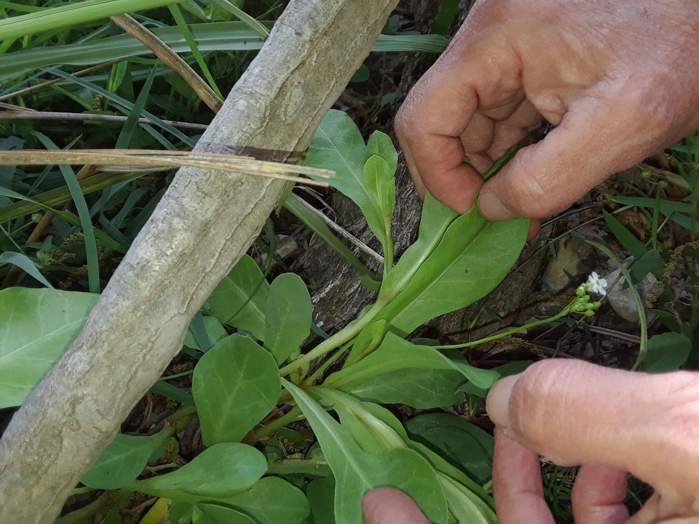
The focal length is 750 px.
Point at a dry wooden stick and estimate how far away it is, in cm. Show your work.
Position in the image: (169, 59)
Opposite edges: (119, 15), (221, 105)
Apparent size = sqrt((221 - 119)^2 + (105 - 15)^2) = 136 px
Actual size: about 6.7 cm
Depth = focal length * actual size / apparent size = 750 * 6.7 / 136 = 36.9 cm
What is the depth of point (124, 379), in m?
0.285
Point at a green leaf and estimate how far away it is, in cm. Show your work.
Position in the image: (404, 360)
Opposite edges: (326, 379), (496, 372)
Apparent size = sqrt((496 - 326)^2 + (379 - 372)^2) = 170 px
Actual size: about 8.0 cm
Depth = focal length * actual size / apparent size = 750 * 8.0 / 170 = 35.3 cm
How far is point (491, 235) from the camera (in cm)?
37.8
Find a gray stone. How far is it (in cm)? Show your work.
Position in the image: (626, 295)
Opposite edges: (612, 307), (655, 277)
Apparent size = sqrt((655 - 612)^2 + (307 - 277)^2) = 52 px
Actual size: about 3.6 cm
Depth = focal length * actual size / apparent size = 750 * 3.6 / 52 = 51.9 cm
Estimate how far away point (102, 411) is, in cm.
28.5
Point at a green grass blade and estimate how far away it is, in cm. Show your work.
Position in the image: (82, 215)
Opposite edges: (45, 135), (98, 292)
Apparent size = sqrt((98 - 45)^2 + (292 - 135)^2) = 166 px
Actual size: about 8.0 cm
Depth = focal length * actual size / apparent size = 750 * 8.0 / 166 = 36.1 cm
